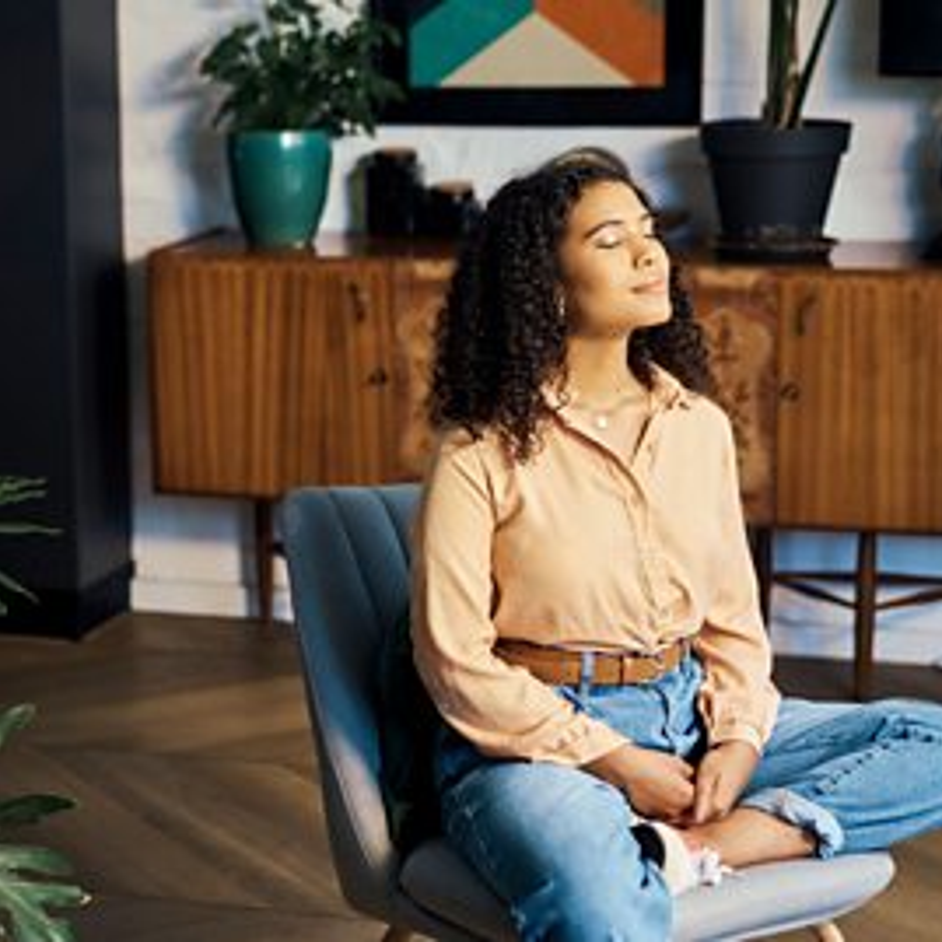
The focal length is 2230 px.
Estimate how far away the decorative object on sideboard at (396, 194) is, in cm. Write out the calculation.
Endpoints: (392, 148), (392, 240)
True size ~ 19.0 cm
Size in pixels = 240 - 148 = 92 px
Distance = focal length * true size / size in pixels = 2230 * 19.0 / 92 = 460.5 cm
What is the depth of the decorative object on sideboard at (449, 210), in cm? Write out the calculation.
Endpoints: (419, 208), (480, 208)
True size ~ 12.3 cm
Size in pixels = 480 - 419 = 61 px
Distance = focal length * true size / size in pixels = 2230 * 12.3 / 61 = 449.7 cm
